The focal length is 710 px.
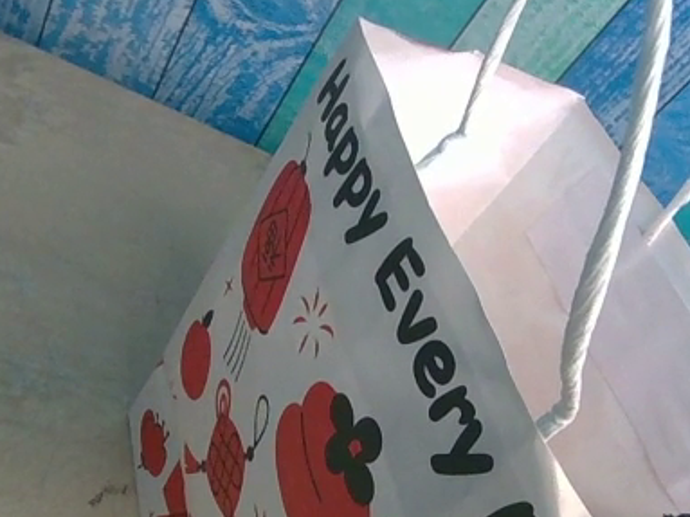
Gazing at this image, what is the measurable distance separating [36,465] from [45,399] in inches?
1.53

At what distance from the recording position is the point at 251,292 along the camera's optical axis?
26.1 centimetres

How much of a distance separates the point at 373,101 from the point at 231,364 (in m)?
0.118

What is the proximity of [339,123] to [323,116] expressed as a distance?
1.3 centimetres

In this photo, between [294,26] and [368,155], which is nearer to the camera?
[368,155]

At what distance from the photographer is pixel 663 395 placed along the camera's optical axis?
251 mm

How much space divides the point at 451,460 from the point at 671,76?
53.6 cm

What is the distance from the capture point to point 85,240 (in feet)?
1.477

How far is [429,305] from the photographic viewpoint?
173 mm

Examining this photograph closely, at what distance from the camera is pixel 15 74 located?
51.1 centimetres

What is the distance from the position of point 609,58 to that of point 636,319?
1.272 ft

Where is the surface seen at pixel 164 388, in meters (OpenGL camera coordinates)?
(-0.088, -0.063, -0.338)

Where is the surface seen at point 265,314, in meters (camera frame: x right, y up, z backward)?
(-0.028, -0.020, -0.246)

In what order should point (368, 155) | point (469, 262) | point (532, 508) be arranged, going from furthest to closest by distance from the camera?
point (469, 262) > point (368, 155) > point (532, 508)

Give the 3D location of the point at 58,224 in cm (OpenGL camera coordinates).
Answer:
(-18.3, 2.2, -44.7)

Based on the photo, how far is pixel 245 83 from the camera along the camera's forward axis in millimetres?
591

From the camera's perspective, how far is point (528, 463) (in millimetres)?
144

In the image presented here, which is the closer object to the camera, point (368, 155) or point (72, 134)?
point (368, 155)

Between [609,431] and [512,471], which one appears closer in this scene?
[512,471]

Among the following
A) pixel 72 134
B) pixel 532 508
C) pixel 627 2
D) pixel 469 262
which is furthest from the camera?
pixel 627 2

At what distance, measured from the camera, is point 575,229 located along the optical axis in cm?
28.5

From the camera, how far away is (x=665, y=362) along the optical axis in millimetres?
250

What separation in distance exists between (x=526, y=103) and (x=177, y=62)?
373mm
